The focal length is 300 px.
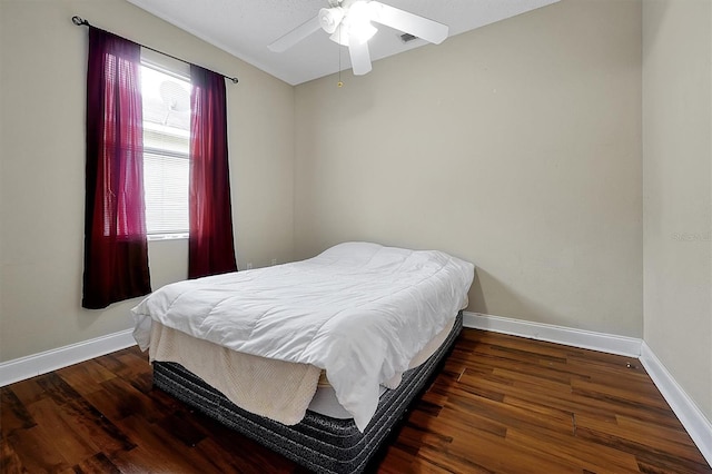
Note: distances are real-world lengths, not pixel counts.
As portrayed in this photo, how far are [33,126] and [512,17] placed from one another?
3.59m

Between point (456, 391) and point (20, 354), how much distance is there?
8.83 ft

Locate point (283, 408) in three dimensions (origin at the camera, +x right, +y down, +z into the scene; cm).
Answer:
(-28, 66, 117)

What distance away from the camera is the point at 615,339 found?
87.8 inches

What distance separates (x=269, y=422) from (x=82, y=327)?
181 cm

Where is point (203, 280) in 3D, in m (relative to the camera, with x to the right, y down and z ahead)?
(-0.95, 0.27, 1.89)

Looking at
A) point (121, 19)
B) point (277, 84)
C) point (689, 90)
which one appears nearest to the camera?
point (689, 90)

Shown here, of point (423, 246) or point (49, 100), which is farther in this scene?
point (423, 246)

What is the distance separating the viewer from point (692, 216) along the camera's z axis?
57.9 inches

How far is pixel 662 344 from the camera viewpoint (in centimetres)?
181

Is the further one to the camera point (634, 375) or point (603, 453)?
point (634, 375)

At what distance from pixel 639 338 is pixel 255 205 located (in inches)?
141

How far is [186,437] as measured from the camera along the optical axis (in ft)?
4.54

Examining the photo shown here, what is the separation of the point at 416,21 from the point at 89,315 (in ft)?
9.60

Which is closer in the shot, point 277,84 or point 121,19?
point 121,19

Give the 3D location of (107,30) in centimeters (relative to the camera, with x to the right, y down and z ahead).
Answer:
(-182, -151, 221)

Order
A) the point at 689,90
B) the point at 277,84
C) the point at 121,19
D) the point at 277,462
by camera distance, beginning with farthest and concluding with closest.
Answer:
the point at 277,84 → the point at 121,19 → the point at 689,90 → the point at 277,462

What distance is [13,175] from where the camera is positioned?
1.85 metres

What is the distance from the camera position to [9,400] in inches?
64.9

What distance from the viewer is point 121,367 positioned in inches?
79.9

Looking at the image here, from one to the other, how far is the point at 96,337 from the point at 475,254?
3.10m

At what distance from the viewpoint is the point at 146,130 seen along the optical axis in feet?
8.11

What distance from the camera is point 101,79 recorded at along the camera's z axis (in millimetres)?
2164
